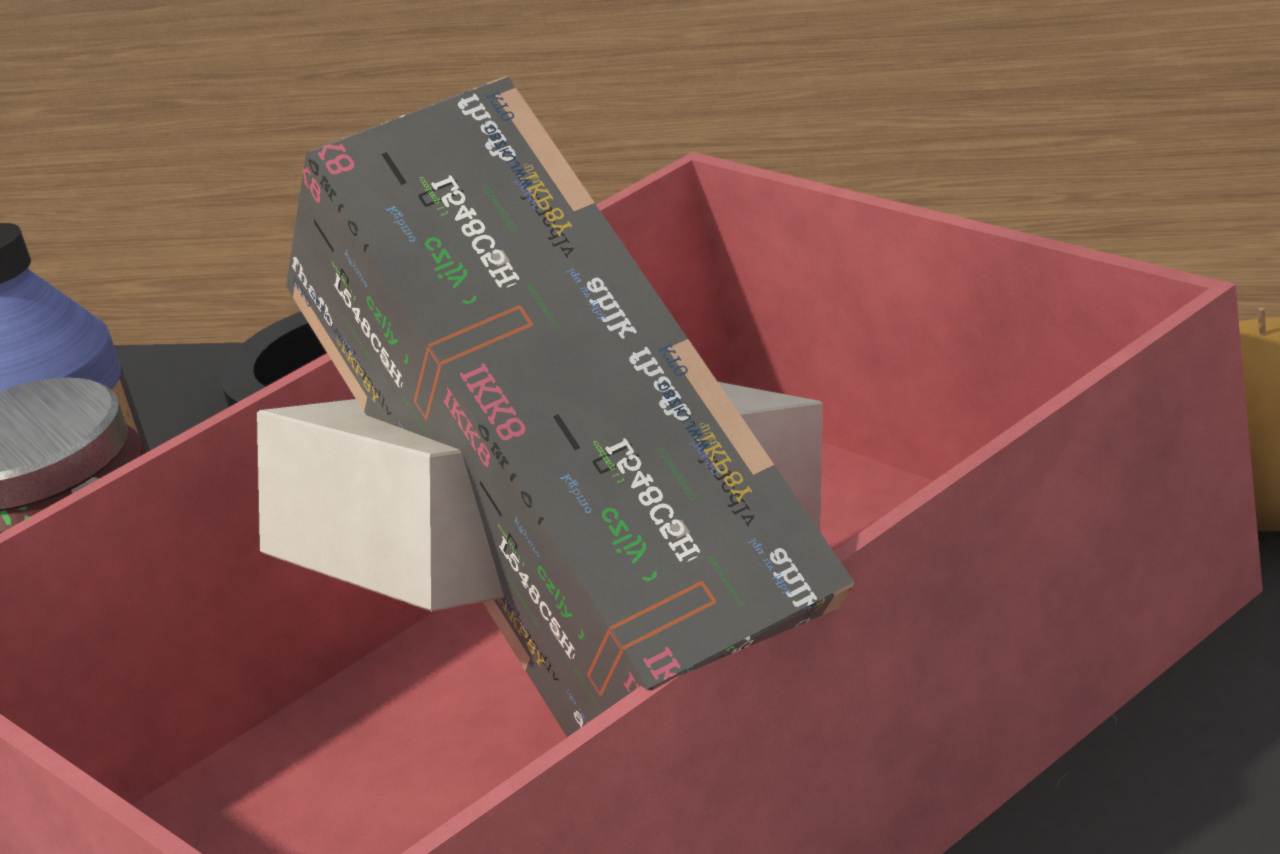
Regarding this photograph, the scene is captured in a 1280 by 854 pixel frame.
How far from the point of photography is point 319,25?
358.8 cm

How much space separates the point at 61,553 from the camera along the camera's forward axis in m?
0.818

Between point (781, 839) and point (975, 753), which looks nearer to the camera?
point (781, 839)

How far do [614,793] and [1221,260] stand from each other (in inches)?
72.89

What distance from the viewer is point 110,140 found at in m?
3.332

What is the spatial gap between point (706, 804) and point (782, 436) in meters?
0.149

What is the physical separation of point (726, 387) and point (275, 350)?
1.204ft

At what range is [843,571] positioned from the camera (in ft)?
2.244

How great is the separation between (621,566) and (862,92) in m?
2.338

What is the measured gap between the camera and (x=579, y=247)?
0.719 m

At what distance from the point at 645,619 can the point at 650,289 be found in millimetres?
107

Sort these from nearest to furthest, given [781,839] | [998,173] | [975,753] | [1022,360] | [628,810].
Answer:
[628,810]
[781,839]
[975,753]
[1022,360]
[998,173]

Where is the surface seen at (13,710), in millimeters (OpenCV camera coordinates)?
(-211, 95, 820)

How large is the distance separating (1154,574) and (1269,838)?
0.331 ft

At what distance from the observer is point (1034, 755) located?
2.554ft

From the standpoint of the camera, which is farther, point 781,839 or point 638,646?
point 781,839

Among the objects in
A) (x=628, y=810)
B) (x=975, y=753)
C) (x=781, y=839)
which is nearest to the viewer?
(x=628, y=810)

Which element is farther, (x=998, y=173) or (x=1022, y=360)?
(x=998, y=173)

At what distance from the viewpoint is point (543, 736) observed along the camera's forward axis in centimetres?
84.9

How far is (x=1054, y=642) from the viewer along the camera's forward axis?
2.527 ft

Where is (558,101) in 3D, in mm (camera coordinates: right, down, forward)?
(-104, -417, 3125)

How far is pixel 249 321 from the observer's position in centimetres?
272.2

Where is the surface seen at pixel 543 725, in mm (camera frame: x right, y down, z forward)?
(-34, 105, 855)
